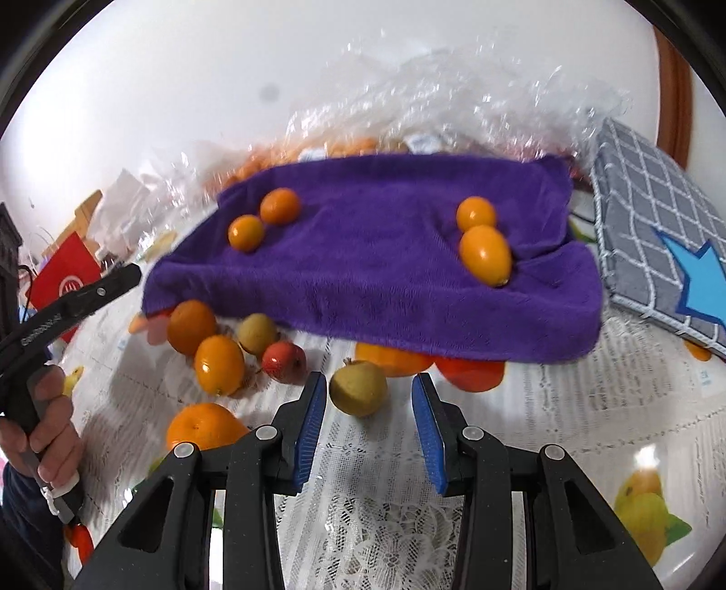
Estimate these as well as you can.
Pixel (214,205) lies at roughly 36 centimetres from the camera.
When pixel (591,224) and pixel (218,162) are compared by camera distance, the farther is pixel (218,162).
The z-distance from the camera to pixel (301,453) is 7 centimetres.
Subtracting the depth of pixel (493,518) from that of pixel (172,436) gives 5 centimetres.
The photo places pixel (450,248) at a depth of 18 centimetres.
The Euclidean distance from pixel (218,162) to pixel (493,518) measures 49 centimetres.
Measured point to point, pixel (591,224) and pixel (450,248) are 17 centimetres apart.
